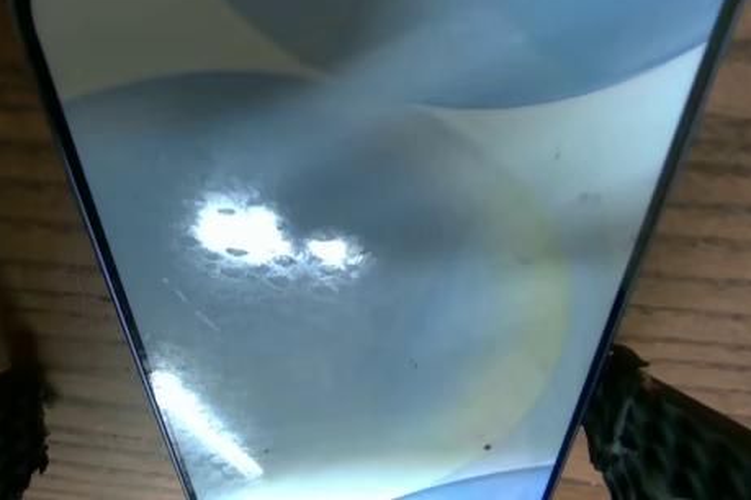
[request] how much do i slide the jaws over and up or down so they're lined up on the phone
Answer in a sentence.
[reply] The planar move that aligns the end effector with the phone is 1.0 centimetres right and 5.6 centimetres up.
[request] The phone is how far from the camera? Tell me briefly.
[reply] The scene depth at the phone is 6.3 centimetres.
